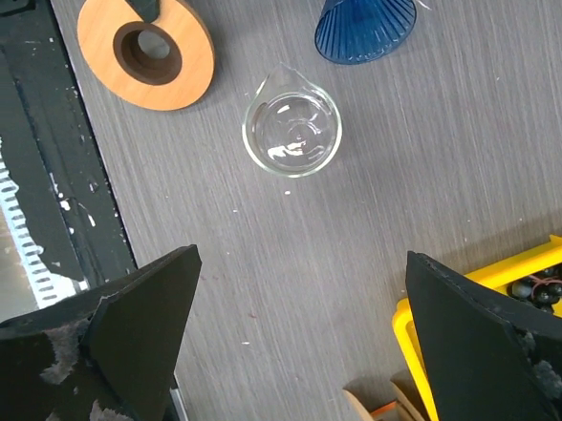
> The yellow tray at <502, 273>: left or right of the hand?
right
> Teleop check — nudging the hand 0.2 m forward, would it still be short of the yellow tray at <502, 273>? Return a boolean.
false
